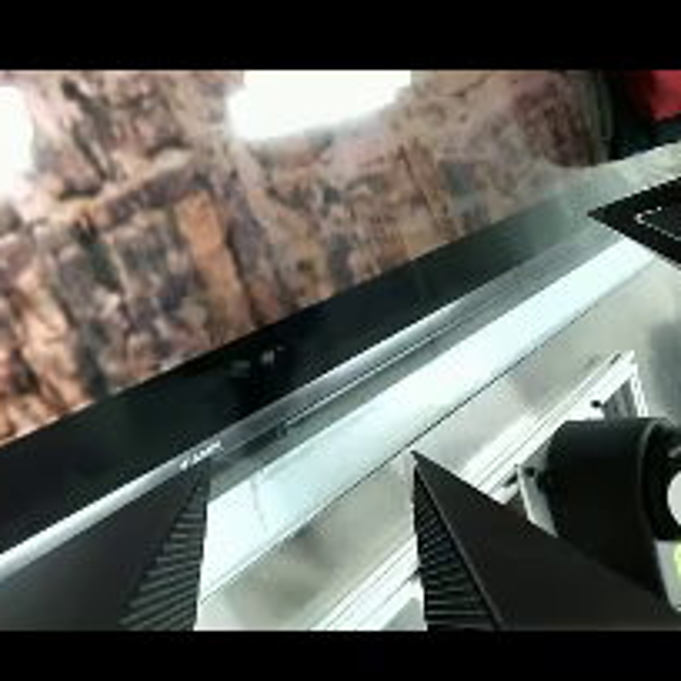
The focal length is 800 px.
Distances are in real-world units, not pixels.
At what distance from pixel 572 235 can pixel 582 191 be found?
0.159 feet

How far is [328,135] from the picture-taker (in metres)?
0.502

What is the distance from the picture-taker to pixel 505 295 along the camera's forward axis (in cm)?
64.7

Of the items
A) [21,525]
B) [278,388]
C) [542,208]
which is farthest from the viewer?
[542,208]

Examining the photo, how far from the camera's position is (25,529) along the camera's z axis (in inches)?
13.04

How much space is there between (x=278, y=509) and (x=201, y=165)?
18.8 cm

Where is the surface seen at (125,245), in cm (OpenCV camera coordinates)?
(-10.3, -4.6, 38.2)

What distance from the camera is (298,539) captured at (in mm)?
440

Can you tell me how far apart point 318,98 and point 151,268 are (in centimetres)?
17.5

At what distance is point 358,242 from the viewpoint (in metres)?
0.514

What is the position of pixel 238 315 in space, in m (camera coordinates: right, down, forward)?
(-0.055, -0.014, 0.433)

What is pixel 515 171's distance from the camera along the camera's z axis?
2.207 feet

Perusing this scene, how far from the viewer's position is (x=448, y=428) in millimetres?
561

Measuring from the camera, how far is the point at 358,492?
482 mm

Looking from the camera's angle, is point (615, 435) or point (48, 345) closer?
point (48, 345)

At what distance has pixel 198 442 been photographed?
40.6cm

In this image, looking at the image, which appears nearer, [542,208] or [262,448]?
[262,448]

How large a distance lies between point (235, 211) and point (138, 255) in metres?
0.071

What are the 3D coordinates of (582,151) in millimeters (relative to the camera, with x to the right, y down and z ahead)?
(226, -177, 767)

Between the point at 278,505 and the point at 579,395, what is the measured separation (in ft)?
1.141

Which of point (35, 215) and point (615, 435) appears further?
point (615, 435)

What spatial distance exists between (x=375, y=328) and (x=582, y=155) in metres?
0.359

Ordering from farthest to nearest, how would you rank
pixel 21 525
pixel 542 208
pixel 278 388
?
pixel 542 208 > pixel 278 388 > pixel 21 525
